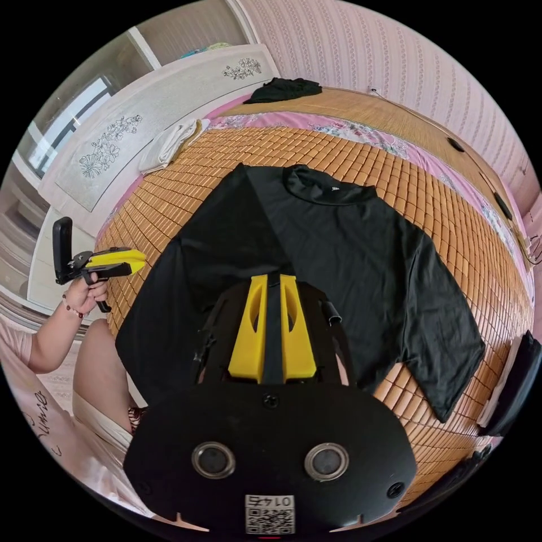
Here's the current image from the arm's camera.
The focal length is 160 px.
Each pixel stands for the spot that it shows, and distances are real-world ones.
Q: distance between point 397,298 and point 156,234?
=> 57.9 cm
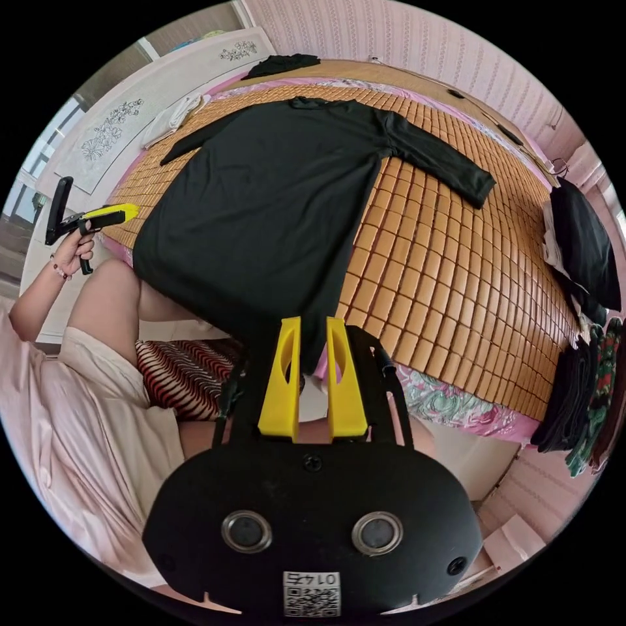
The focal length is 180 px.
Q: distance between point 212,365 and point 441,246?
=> 50.4 cm
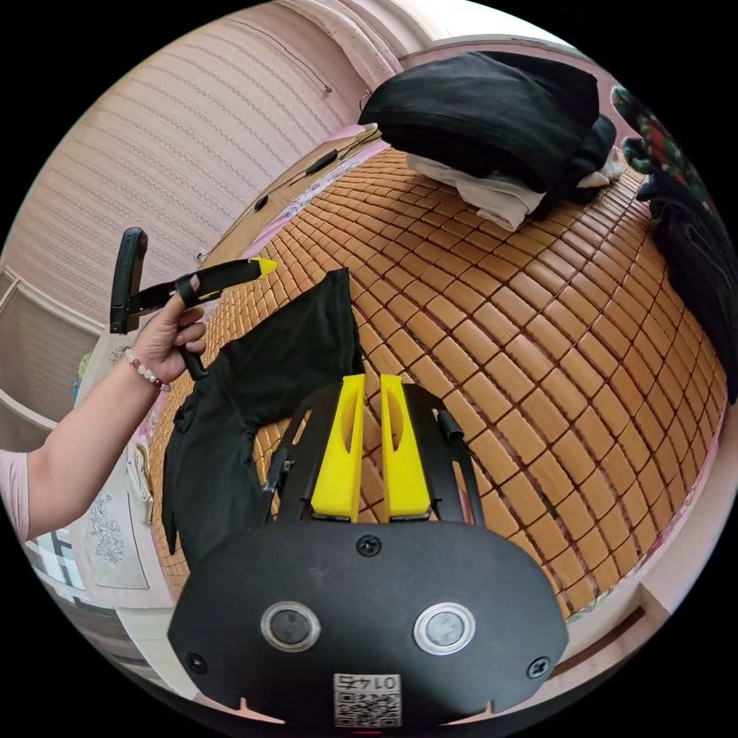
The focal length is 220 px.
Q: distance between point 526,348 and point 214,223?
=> 174.4 cm
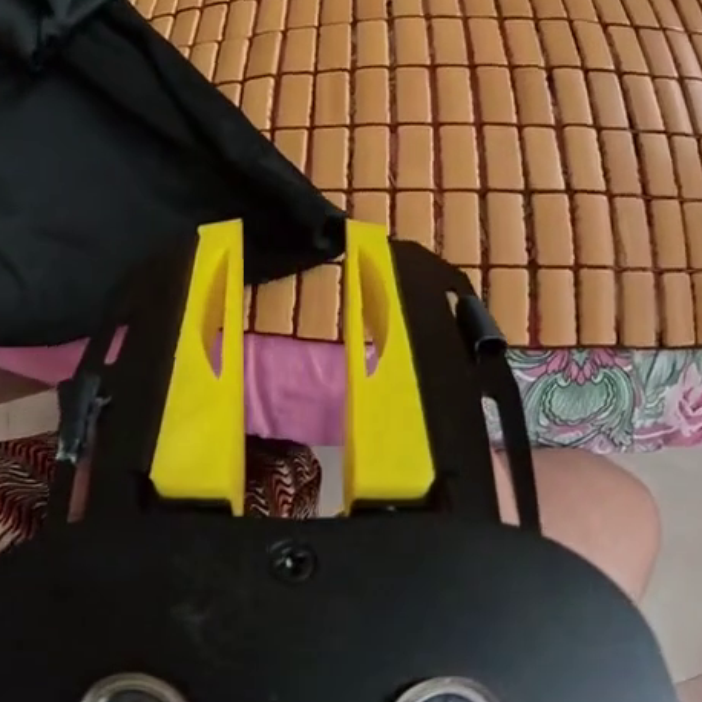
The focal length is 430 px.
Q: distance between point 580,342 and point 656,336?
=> 5.0 cm
